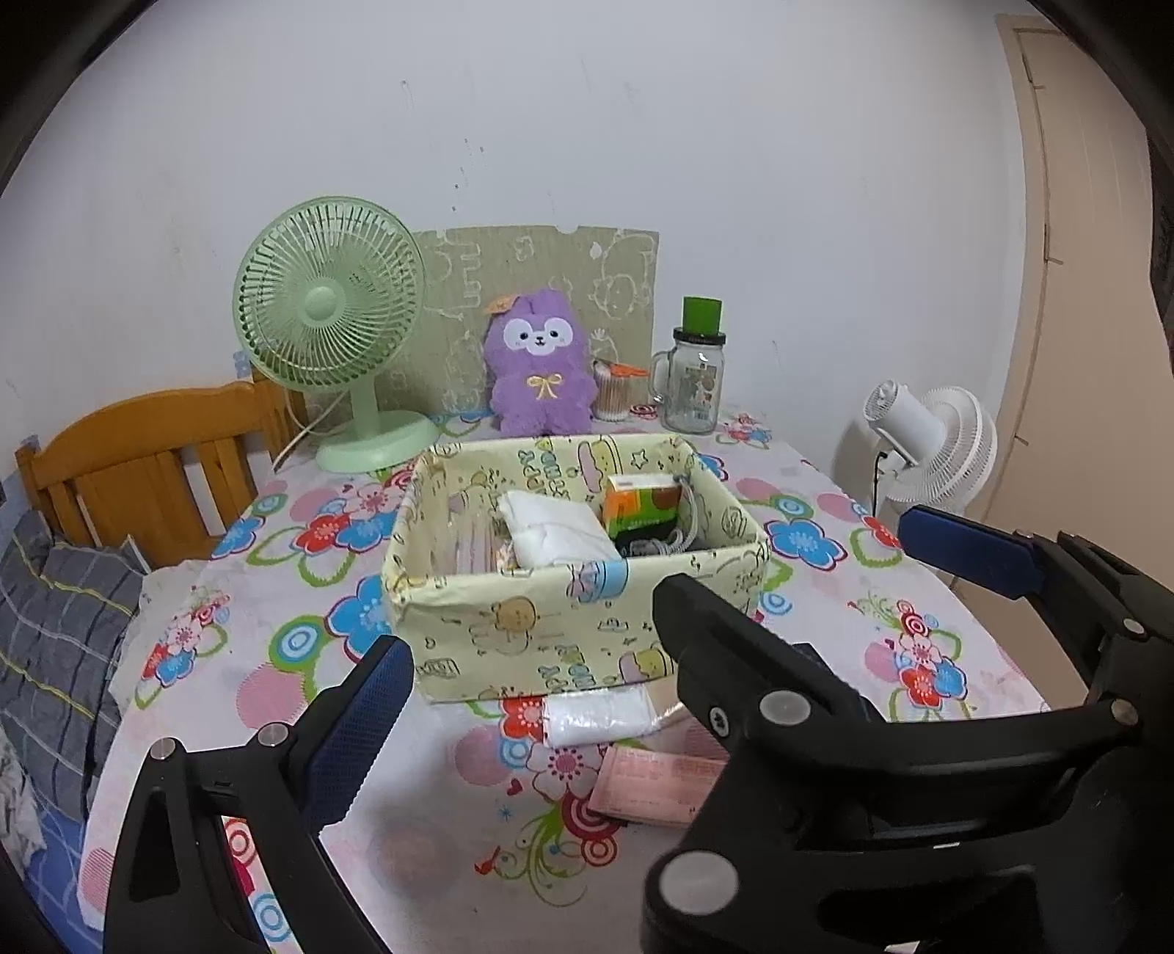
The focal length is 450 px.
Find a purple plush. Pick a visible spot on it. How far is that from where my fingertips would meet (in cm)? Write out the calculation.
Where the fingertips would meet: pixel (590, 630), depth ≈ 13.1 cm
Purple plush: pixel (536, 346), depth ≈ 54.9 cm
Ahead = object depth - fingertip depth = 54.9 - 13.1 = 41.8 cm
Right of the fingertips ≈ -7.1 cm
Down from the fingertips ≈ -24.9 cm
Total distance = sqrt(ahead^2 + right^2 + down^2) = sqrt(41.8^2 + (-7.1)^2 + (-24.9)^2) = 49.2 cm
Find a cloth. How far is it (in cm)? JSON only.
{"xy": [470, 839], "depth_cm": 17.2}
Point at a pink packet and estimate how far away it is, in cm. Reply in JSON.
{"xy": [642, 787], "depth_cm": 19.3}
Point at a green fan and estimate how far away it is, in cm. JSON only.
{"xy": [328, 296], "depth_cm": 34.8}
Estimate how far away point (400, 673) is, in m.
0.10
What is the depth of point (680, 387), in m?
0.58
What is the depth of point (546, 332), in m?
0.56
